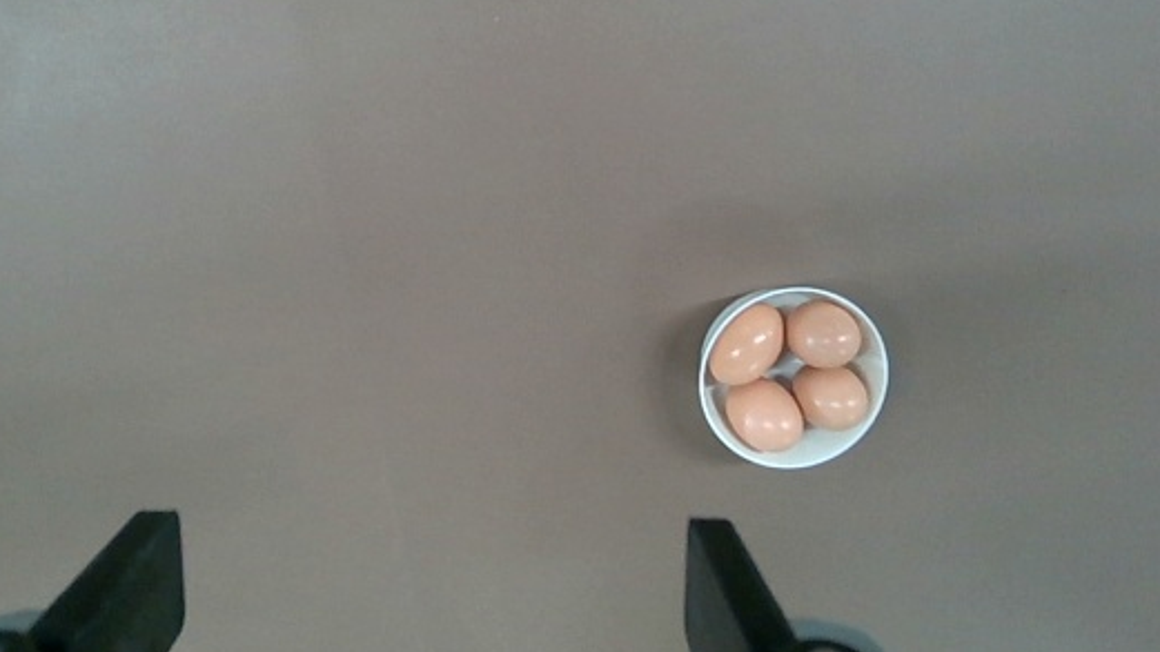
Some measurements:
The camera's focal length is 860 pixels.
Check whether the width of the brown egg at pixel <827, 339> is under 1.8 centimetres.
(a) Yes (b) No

b

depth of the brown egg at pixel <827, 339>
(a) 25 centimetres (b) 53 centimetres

b

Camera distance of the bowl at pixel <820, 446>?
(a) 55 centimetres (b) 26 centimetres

a

